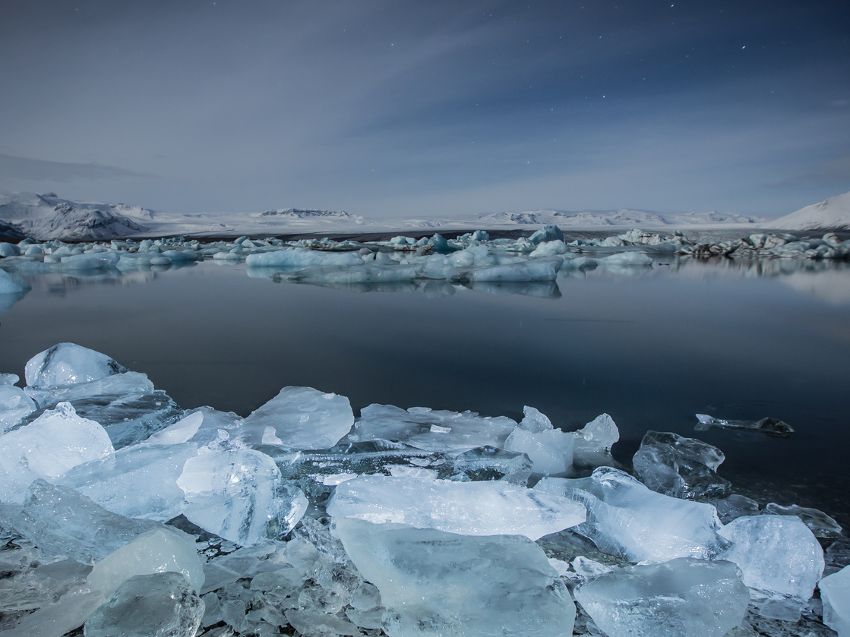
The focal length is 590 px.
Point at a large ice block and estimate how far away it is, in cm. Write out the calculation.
Pixel: (456, 506)
Endpoints: (331, 496), (582, 517)
Span in pixels = sqrt((582 - 331)^2 + (517 - 496)^2) = 252 px
Real span ≈ 68.0 cm
Depth = focal length * real span / span in pixels = 590 * 68.0 / 252 = 159.2 cm
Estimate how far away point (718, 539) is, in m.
1.490
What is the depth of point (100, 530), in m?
1.472
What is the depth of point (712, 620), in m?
1.207
